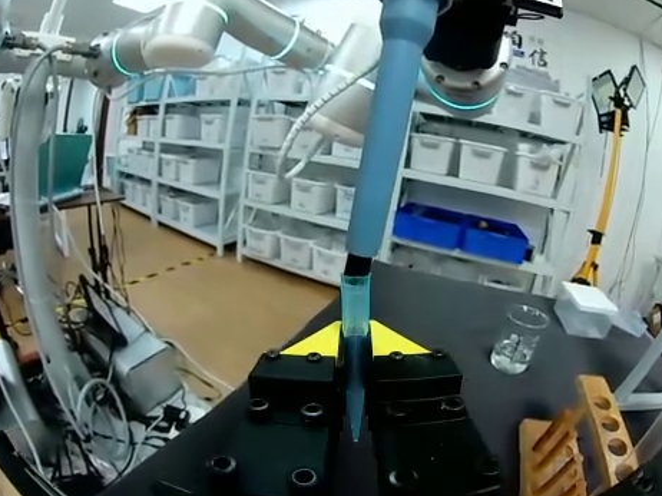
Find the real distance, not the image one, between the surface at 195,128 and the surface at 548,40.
~3.39 m
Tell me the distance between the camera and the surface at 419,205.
~2.24 m
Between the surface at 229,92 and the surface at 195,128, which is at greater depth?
The surface at 195,128
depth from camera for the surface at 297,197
~2.15 m
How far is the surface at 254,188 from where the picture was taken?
~2.26 m
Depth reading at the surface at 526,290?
~1.95 m
